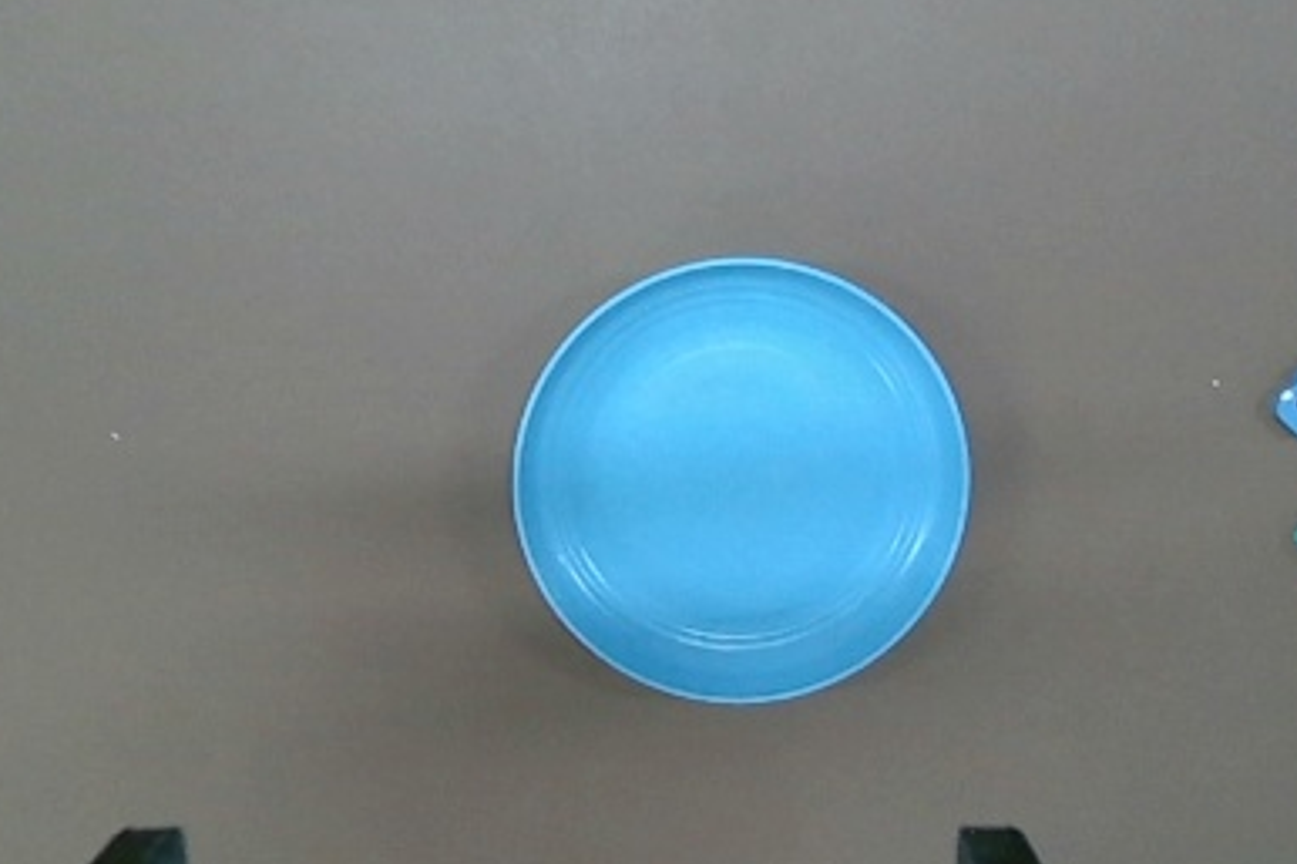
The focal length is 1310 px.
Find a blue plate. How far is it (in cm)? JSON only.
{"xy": [740, 452], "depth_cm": 57.9}
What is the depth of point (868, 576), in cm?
58.2
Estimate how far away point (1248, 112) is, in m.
0.566
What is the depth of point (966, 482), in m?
0.561
